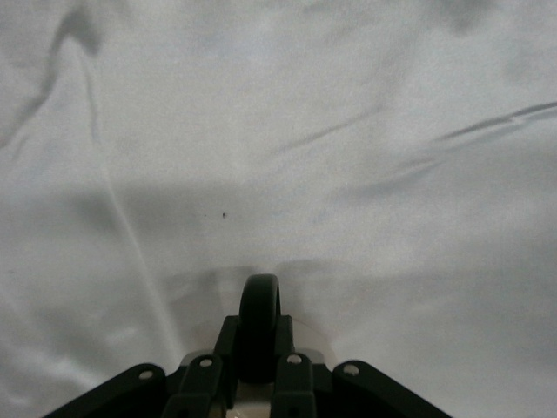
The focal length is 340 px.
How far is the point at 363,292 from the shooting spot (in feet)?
0.693

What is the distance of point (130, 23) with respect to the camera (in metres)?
0.198

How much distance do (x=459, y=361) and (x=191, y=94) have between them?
23.7cm

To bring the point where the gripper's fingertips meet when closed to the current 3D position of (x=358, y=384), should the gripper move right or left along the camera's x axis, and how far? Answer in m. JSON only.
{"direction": "right", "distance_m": 0.034}

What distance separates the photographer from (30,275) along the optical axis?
0.225 metres

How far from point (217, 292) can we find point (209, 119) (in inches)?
4.28

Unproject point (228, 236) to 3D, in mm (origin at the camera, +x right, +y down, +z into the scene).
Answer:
(-33, 16, 212)

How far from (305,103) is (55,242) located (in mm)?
186

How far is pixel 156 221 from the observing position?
21.4 cm

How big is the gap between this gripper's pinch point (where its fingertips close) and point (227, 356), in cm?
4.1

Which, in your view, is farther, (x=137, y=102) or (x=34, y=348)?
(x=34, y=348)

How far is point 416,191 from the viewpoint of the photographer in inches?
7.90

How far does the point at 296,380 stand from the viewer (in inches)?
4.17

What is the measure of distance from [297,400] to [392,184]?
144 mm

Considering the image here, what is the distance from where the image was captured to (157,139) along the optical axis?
0.207 metres

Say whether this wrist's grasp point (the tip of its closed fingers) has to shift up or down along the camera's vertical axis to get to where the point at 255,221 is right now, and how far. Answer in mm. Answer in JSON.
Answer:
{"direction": "up", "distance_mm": 53}

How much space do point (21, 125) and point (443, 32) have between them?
26.1 centimetres

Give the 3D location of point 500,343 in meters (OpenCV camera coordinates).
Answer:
(0.139, 0.084, 0.210)

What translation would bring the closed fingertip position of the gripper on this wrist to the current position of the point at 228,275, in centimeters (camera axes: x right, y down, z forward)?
(-2.2, -1.8, 5.2)

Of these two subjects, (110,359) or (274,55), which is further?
(110,359)

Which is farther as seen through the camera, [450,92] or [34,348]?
[34,348]

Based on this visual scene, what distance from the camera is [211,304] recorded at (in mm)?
219

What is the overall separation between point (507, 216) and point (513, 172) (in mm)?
26

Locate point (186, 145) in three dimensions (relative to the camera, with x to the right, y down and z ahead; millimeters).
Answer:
(-57, -40, 206)

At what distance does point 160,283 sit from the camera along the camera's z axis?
0.721 ft
